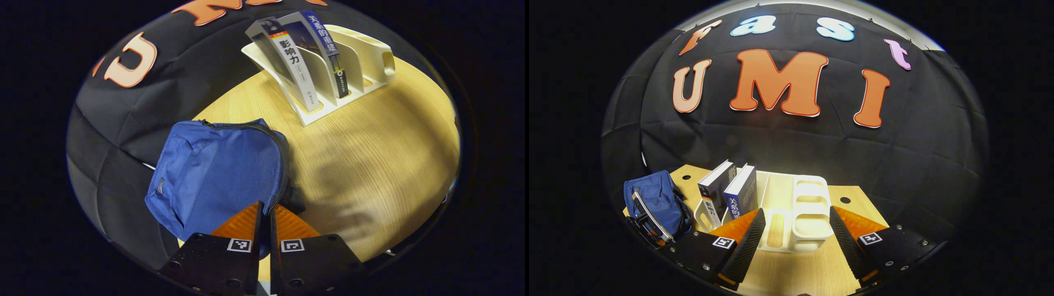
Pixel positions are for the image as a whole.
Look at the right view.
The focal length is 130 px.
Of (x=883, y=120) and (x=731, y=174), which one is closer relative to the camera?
(x=731, y=174)

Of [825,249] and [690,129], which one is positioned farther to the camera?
[690,129]

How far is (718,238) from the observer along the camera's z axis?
6.4cm

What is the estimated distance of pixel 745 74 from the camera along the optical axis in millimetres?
371

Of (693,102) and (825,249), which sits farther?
(693,102)

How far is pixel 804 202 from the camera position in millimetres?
304

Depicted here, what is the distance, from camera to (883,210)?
637 mm

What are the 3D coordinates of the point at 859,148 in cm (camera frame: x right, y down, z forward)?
(28.6, -1.6, 50.6)

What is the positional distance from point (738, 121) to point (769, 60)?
28.4 cm

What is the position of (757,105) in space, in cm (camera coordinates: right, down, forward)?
(-12.4, -18.5, 43.0)

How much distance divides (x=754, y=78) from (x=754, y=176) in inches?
14.24

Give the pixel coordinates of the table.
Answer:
[791,272]

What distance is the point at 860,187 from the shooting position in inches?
23.55

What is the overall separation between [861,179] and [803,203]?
1.386ft

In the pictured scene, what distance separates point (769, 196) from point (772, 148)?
210 millimetres

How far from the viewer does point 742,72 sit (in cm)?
36.4

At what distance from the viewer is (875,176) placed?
570 mm

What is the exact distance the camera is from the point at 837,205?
1.565ft
